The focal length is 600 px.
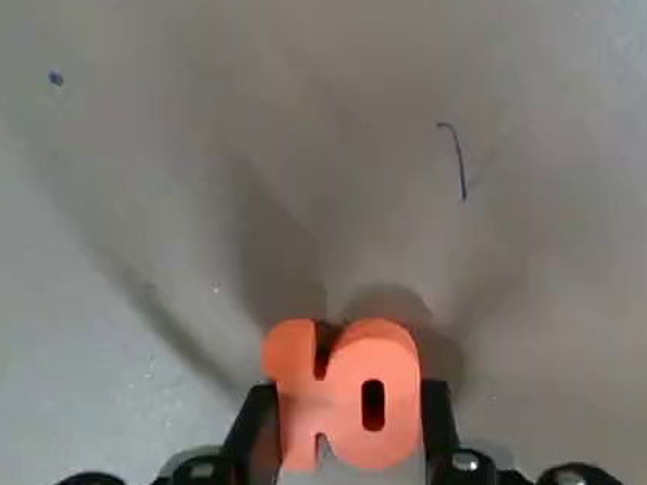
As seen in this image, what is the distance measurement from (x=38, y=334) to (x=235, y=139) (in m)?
0.07

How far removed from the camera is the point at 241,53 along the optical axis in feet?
0.47

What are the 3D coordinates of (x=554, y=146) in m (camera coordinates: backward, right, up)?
(-0.143, 0.057, 0.024)

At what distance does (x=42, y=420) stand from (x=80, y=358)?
2.2 centimetres

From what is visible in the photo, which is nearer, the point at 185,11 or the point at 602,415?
the point at 185,11

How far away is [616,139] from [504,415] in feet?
0.26

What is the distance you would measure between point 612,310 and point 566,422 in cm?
3.5

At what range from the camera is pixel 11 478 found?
0.591 ft

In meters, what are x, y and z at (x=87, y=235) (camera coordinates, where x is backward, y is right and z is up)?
(-0.158, -0.059, 0.002)

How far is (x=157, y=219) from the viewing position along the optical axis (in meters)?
0.15

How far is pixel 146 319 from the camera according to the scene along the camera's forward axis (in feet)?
0.54

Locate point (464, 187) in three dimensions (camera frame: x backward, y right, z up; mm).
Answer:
(-148, 35, 14)

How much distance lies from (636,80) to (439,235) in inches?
2.43

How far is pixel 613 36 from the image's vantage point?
134 mm

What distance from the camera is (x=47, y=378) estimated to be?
0.559 ft

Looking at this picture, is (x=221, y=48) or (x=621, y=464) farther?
(x=621, y=464)

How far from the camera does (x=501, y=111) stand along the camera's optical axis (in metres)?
0.14

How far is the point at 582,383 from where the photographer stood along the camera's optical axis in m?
0.16

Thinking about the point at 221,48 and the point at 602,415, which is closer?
the point at 221,48

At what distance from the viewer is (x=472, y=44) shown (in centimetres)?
13.7
